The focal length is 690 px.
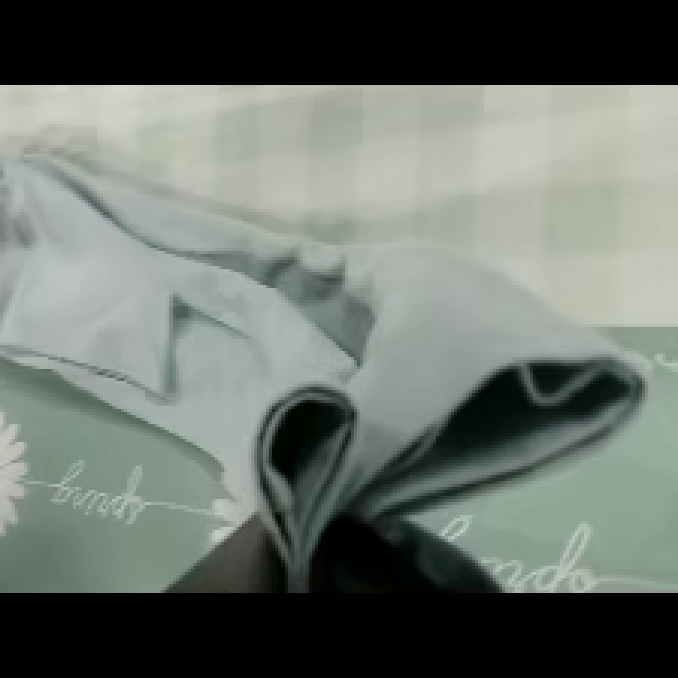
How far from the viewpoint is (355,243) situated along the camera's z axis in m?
0.441

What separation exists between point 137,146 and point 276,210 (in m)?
0.145

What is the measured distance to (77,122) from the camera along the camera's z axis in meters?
0.574

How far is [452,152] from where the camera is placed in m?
0.410

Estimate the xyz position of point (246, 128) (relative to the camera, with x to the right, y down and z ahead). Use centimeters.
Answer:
(-3.3, -17.4, 48.6)

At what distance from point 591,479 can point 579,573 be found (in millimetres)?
49

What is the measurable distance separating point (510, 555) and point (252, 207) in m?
0.281

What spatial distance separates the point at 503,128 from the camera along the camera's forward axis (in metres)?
0.394

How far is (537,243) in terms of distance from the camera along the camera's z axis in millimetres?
384

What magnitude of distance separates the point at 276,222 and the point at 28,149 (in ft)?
0.896

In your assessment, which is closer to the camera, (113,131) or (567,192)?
(567,192)

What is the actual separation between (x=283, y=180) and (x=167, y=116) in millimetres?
120

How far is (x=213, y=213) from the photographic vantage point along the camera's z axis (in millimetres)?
500

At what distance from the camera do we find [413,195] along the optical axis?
422 mm

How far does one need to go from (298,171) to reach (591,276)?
0.201m

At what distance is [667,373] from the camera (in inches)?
13.77

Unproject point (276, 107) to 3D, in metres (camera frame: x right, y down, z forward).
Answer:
(-0.012, -0.183, 0.472)

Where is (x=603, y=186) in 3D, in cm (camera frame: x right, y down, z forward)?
(16.3, -10.1, 36.7)

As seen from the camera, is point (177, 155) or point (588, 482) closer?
point (588, 482)

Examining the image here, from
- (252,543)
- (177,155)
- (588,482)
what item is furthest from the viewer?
(177,155)

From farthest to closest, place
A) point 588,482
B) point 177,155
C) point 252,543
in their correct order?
point 177,155, point 588,482, point 252,543

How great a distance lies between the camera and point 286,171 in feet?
1.540

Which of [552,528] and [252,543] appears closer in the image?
[252,543]
